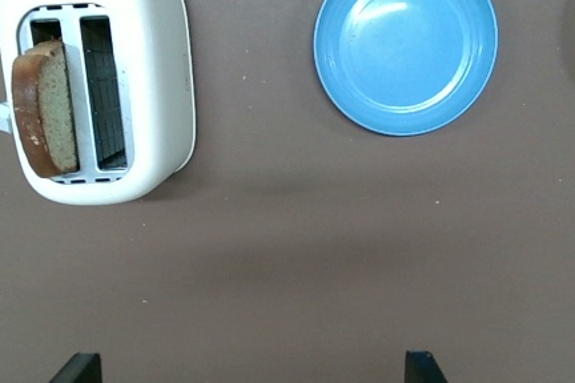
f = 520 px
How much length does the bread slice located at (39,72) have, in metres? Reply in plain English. The estimated length of the bread slice located at (39,72) is 0.102 metres.
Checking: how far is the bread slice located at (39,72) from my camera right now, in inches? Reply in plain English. The z-distance from the camera to the bread slice located at (39,72) is 15.2 inches.
